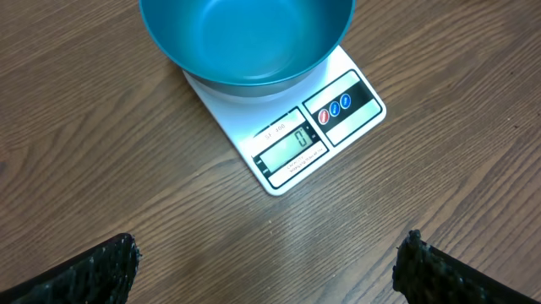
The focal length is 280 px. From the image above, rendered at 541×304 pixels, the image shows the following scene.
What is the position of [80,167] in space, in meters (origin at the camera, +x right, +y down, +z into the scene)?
(-0.196, 0.015, 0.279)

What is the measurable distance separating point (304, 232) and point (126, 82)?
250 millimetres

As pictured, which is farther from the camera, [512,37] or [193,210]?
[512,37]

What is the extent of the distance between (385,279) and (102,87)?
356 mm

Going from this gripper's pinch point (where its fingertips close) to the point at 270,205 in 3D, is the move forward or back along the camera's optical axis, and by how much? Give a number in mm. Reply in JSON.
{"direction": "forward", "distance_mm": 182}

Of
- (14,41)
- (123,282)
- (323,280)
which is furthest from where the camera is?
(14,41)

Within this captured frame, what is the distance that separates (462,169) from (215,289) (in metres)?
0.282

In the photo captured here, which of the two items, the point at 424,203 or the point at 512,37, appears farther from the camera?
the point at 512,37

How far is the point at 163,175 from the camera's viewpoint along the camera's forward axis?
0.280 metres

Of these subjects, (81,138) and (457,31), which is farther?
(457,31)

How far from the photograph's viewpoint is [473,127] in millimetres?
300

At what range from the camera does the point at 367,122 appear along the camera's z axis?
28.1 centimetres

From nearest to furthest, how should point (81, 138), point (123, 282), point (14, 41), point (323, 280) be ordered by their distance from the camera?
point (123, 282) → point (323, 280) → point (81, 138) → point (14, 41)

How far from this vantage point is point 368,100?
0.931 feet

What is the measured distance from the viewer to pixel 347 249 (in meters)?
0.270

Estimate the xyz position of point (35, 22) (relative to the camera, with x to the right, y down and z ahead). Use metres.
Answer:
(-0.271, -0.150, 0.312)

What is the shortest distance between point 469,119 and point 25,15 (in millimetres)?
517

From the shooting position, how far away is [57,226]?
26.7 cm

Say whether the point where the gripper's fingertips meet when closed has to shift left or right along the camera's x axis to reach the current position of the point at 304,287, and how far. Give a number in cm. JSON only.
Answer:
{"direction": "right", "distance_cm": 3.2}

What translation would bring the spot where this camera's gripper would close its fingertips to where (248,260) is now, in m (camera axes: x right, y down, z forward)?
(-0.022, 0.071, 0.170)

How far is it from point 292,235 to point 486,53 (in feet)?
1.010

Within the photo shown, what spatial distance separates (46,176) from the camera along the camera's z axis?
0.908 ft

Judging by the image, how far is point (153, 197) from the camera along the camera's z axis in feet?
0.903

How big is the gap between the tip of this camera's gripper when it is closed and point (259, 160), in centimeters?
17.4

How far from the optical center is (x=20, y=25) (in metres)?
0.311

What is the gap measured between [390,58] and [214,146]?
22.2 cm

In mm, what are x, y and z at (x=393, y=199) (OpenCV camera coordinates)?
(125, 48, 281)
